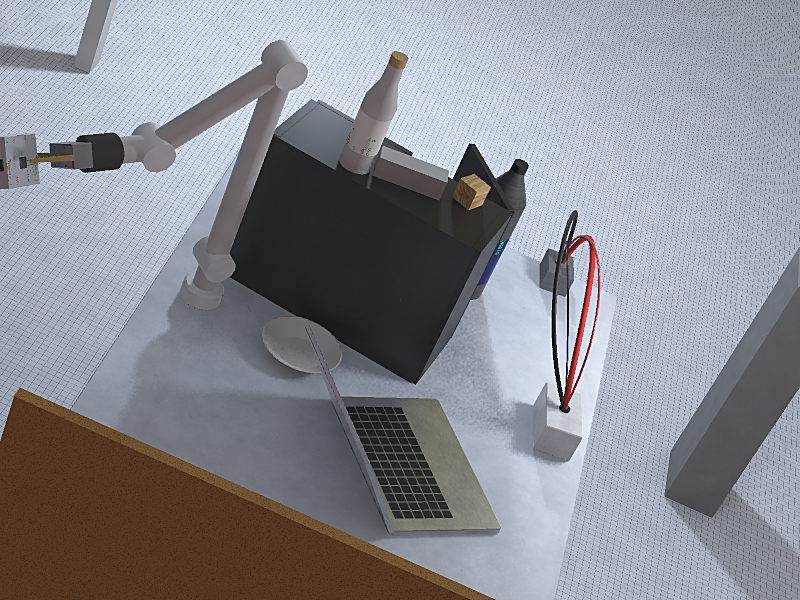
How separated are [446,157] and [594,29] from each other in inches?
55.06

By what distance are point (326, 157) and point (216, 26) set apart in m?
2.47

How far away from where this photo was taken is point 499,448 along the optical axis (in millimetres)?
3050

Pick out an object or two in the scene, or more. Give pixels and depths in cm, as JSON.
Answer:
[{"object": "block", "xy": [411, 173], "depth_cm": 297.9}, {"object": "box", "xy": [18, 161], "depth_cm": 264.9}]

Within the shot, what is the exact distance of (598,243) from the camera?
514.5cm

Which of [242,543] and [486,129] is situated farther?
[486,129]

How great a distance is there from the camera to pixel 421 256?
2.97 m

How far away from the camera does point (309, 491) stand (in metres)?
2.78

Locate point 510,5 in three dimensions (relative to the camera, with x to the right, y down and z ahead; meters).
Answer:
(0.409, -1.090, 6.239)

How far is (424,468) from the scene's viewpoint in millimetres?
2914

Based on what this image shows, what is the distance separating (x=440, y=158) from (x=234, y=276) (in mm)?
2130

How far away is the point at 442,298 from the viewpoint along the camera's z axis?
2.99 m

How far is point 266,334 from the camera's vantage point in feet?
9.94

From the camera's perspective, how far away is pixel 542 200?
5223mm

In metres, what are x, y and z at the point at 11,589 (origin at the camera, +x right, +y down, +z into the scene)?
(-0.560, 0.417, 2.429)

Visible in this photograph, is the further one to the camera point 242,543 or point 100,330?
point 100,330

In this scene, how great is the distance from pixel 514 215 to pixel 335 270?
411 mm

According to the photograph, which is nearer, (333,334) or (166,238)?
(333,334)
